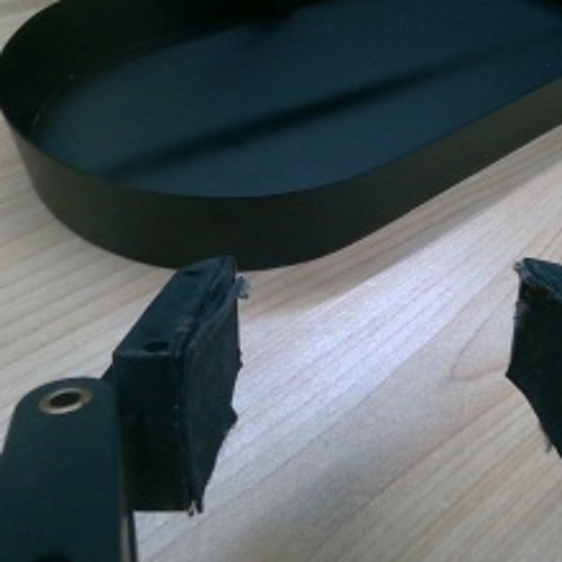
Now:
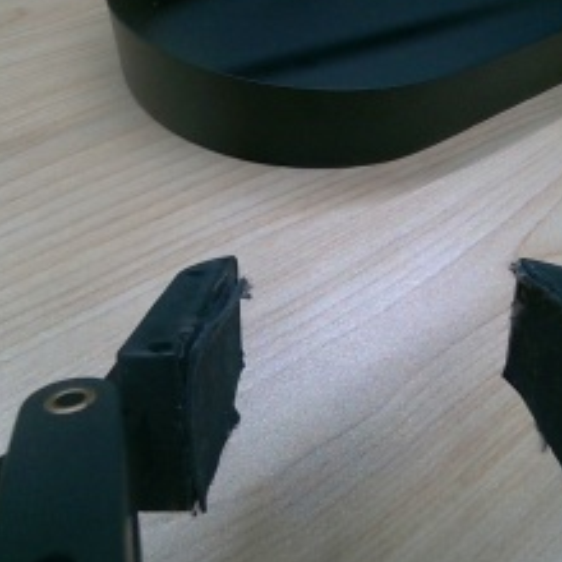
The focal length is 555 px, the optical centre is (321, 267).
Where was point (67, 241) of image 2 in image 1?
out of view
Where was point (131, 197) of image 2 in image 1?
[18, 319]
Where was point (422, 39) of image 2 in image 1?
[361, 108]
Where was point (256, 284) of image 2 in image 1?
hidden
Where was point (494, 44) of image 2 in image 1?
[438, 111]
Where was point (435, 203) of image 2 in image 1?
[365, 309]
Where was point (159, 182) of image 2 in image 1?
[53, 297]
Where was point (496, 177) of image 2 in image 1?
[435, 272]
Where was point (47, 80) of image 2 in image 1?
out of view
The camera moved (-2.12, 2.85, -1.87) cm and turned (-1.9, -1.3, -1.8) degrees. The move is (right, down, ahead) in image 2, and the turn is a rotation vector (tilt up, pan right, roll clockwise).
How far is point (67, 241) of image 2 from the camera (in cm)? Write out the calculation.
Match in image 1: out of view, so can't triangulate
Estimated depth ≈ 16.1 cm
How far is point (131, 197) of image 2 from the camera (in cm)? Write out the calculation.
Match in image 1: (18, 319)
Lens distortion: small
Corrected for the turn = (18, 319) rotated by (1.9, 1.3, 1.8) degrees = (34, 291)
Parallax in x = 34 - 131 = -97 px
Pixels from centre = 34 - 321 = -287 px
Depth = (focal length * move right - pixels from centre * move ahead) / parallax = (555 * (-2.12) - (-287) * (-1.87)) / (-97) = (-1176.6 - 536.69) / (-97) = -1713.29 / (-97) = 17.7 cm
